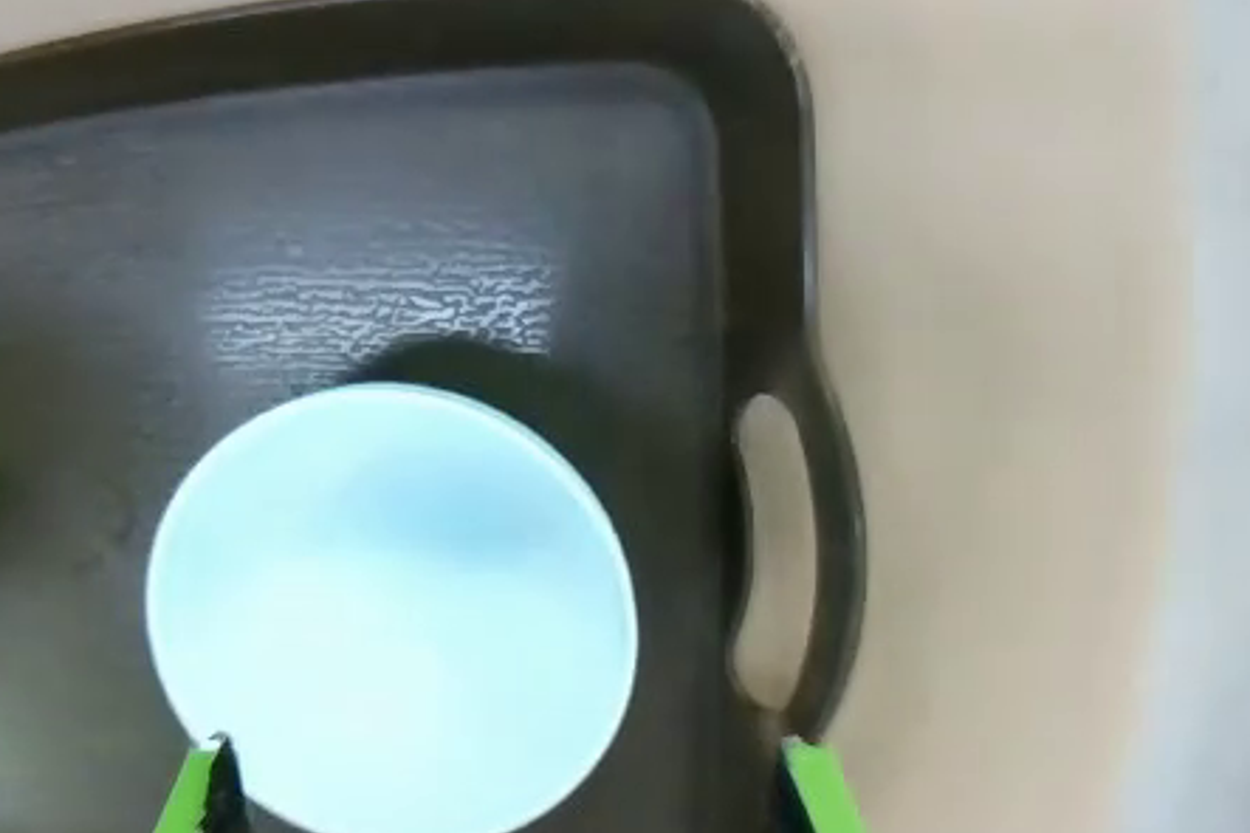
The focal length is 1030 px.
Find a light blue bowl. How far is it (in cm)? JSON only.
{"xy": [393, 611], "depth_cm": 22.7}
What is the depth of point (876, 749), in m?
0.283
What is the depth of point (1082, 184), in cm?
23.1
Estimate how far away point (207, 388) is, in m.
0.274
